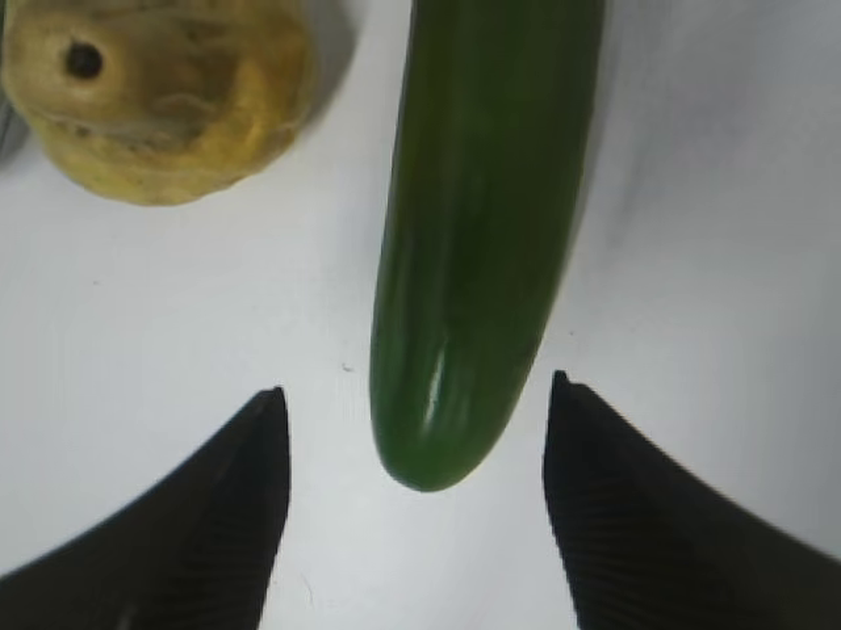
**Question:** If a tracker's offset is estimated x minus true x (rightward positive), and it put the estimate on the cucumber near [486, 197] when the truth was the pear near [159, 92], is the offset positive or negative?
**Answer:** positive

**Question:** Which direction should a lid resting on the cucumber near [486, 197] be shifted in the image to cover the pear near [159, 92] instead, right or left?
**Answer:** left

